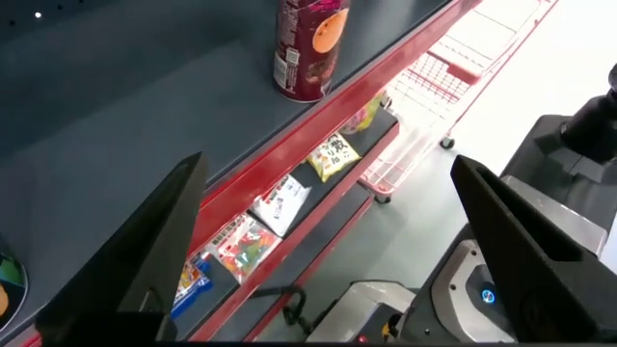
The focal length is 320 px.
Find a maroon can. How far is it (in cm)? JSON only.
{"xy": [311, 19], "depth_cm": 26.5}
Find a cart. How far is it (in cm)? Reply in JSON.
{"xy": [434, 91], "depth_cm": 85.4}
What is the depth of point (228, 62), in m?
0.36
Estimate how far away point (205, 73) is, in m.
0.34
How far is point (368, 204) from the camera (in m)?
1.27
